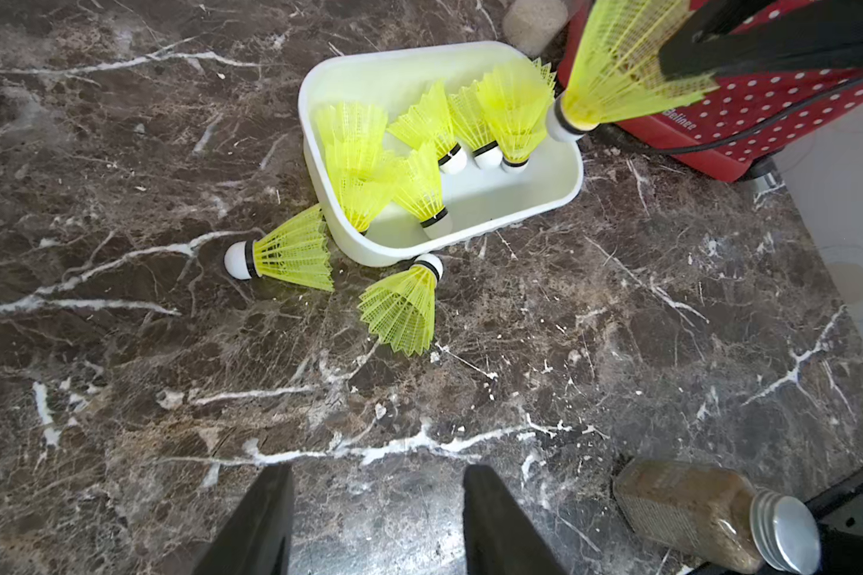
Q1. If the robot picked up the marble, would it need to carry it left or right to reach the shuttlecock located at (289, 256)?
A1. right

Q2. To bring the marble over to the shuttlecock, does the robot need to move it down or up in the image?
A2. down

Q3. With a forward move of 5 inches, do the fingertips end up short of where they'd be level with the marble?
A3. yep

